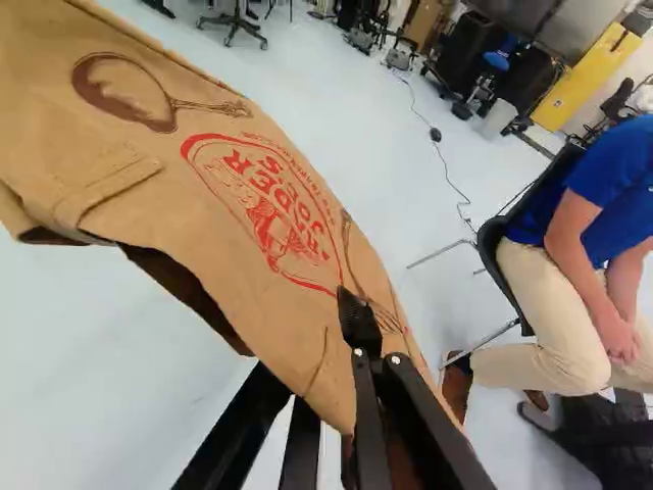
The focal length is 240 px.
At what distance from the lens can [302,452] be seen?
0.084 meters

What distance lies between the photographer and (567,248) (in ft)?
2.274

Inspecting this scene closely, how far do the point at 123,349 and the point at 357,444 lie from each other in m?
0.929

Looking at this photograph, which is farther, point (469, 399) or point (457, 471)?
point (469, 399)

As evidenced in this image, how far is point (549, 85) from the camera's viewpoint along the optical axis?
2955 mm

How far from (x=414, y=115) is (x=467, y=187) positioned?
109.7 centimetres

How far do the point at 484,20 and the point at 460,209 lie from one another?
2770 mm

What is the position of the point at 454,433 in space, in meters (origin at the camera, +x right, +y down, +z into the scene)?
(0.045, 0.067, 0.090)

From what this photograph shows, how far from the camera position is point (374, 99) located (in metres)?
2.504

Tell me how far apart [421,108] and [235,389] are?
3.211 m

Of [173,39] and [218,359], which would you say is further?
[173,39]

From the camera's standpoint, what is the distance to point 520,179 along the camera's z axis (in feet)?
8.399

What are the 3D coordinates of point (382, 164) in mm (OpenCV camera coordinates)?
(345, -670, 1809)

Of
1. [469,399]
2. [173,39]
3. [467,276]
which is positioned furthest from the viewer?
[173,39]

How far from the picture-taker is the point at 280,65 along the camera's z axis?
2219 mm

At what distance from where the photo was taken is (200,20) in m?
2.117

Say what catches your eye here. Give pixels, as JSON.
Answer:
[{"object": "bag", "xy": [162, 179]}]

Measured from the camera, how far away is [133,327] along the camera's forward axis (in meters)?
0.760
